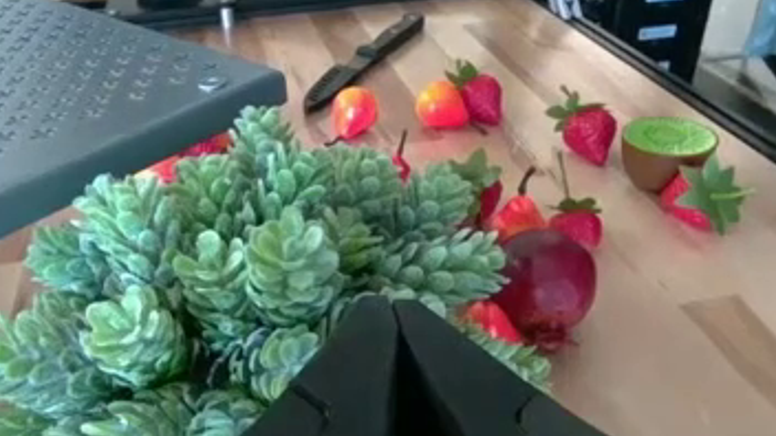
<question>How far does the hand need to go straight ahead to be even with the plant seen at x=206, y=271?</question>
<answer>5.6 centimetres or so.</answer>
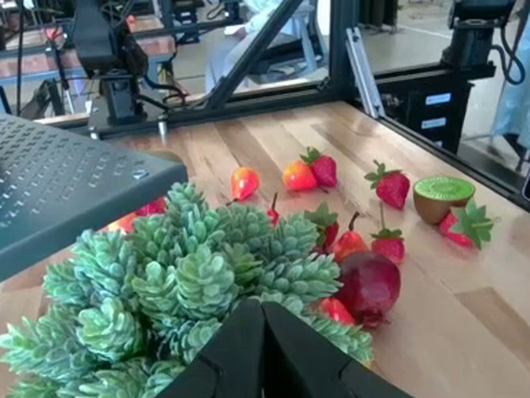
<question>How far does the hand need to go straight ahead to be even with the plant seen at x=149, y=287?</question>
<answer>5.6 centimetres or so.</answer>
